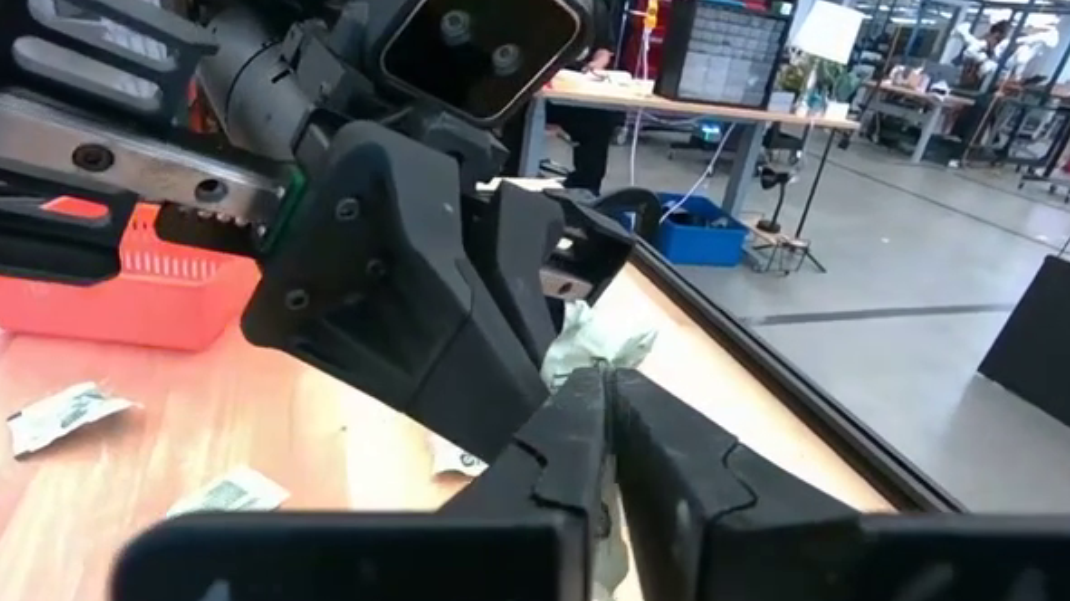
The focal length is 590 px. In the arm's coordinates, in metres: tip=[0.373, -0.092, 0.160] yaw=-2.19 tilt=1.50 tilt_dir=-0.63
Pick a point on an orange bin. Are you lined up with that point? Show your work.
Orange bin: pixel (167, 306)
Spot straight below the gripper: below the image
Error right in the image ≈ -0.227 m
Error up in the image ≈ 0.227 m
Image right, in the arm's axes = (cos(yaw), sin(yaw)) = (cos(-2.19), sin(-2.19)) = (-0.580, -0.814)
Image up, in the arm's axes = (-sin(yaw), cos(yaw)) = (0.814, -0.580)
Move = error right · image right + error up · image up = -0.227 · (-0.580, -0.814) + 0.227 · (0.814, -0.580) = (0.316, 0.053) m
New position = tip + move = (0.373, -0.092) + (0.316, 0.053) = (0.689, -0.039) m
Length of the move = √(0.316² + 0.053²) = 0.320 m
Lined up (within 0.02 m)? 0.320 ≥ 0.02, so no
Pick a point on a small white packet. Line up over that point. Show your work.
Small white packet: pixel (78, 406)
Spot straight below the gripper: below the image
Error right in the image ≈ -0.237 m
Error up in the image ≈ 0.159 m
Image right, in the arm's axes = (cos(yaw), sin(yaw)) = (cos(-2.19), sin(-2.19)) = (-0.580, -0.814)
Image up, in the arm's axes = (-sin(yaw), cos(yaw)) = (0.814, -0.580)
Move = error right · image right + error up · image up = -0.237 · (-0.580, -0.814) + 0.159 · (0.814, -0.580) = (0.267, 0.101) m
New position = tip + move = (0.373, -0.092) + (0.267, 0.101) = (0.640, 0.009) m
Length of the move = √(0.267² + 0.101²) = 0.285 m
Lined up before the move (within 0.02 m)? 0.285 ≥ 0.02, so no
